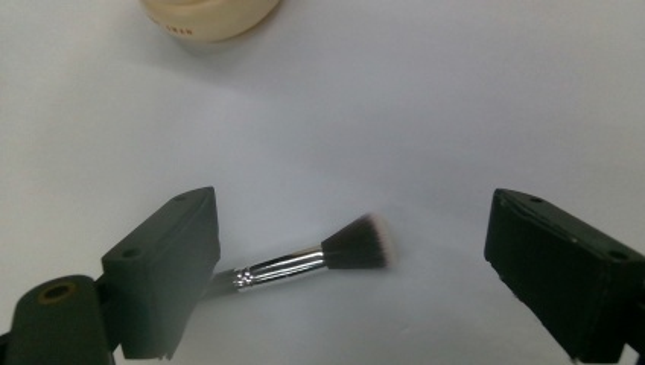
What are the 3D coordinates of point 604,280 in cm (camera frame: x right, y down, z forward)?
(5.3, 1.9, 6.1)

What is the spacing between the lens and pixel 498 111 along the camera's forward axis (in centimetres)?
16.2

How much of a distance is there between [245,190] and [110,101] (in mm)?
119

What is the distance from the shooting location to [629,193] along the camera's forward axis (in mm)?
141

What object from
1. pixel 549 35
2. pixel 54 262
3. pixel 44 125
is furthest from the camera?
pixel 44 125

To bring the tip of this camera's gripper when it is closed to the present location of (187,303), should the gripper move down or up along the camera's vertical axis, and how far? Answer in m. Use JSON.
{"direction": "down", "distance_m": 0.023}

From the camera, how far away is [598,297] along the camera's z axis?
0.205 feet

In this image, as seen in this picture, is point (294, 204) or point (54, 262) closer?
point (294, 204)

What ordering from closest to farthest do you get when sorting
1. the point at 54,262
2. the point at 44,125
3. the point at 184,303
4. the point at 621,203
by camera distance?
the point at 184,303 → the point at 621,203 → the point at 54,262 → the point at 44,125

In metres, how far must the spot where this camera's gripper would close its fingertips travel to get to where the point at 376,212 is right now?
0.05

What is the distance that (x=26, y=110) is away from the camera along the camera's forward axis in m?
0.23

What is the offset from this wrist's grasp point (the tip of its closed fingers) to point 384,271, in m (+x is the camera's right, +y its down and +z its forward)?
(0.020, 0.036, 0.042)

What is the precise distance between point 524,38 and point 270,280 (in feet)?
0.58

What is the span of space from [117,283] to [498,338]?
0.472 feet

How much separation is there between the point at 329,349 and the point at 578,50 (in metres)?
0.19

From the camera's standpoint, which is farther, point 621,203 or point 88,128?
point 88,128

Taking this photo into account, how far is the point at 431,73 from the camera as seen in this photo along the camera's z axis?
174 mm

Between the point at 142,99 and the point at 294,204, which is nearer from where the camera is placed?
the point at 294,204

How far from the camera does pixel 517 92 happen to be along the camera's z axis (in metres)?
0.16

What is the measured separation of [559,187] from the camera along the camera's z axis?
147 millimetres

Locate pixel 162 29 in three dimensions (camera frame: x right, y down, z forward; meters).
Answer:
(-0.108, -0.103, 0.222)

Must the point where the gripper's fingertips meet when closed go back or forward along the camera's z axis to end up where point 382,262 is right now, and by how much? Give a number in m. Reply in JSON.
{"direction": "forward", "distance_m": 0.039}

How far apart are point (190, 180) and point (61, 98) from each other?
4.89 inches

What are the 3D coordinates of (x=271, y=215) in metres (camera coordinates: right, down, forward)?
(-0.026, 0.018, 0.173)

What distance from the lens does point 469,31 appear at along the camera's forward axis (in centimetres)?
17.5

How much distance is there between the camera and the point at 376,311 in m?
0.15

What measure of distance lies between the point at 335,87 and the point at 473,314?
131 millimetres
